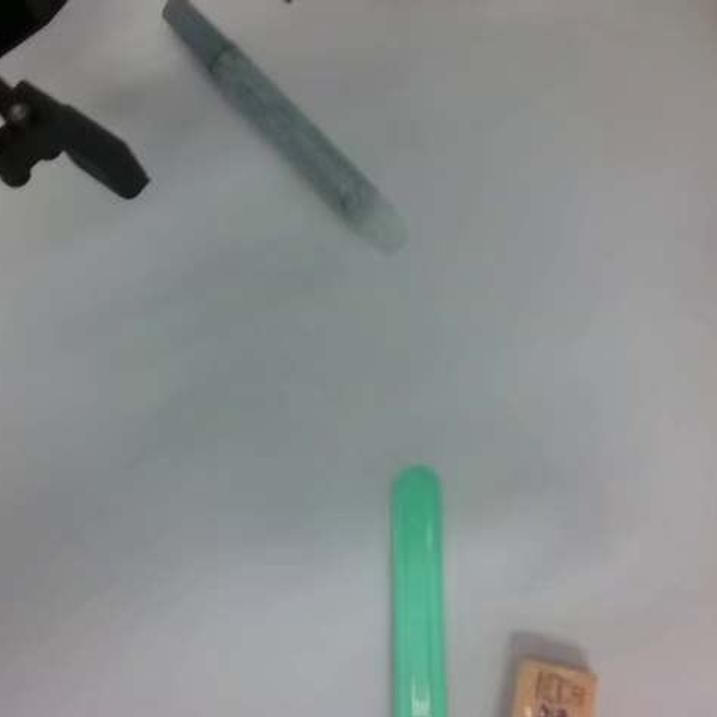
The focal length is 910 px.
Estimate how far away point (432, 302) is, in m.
0.309
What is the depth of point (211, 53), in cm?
34.0
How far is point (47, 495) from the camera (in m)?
0.307
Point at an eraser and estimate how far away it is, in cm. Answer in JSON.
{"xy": [553, 693], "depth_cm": 26.1}
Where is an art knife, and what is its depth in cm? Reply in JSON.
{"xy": [284, 130], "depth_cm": 32.7}
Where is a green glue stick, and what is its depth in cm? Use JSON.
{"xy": [415, 602], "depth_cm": 27.9}
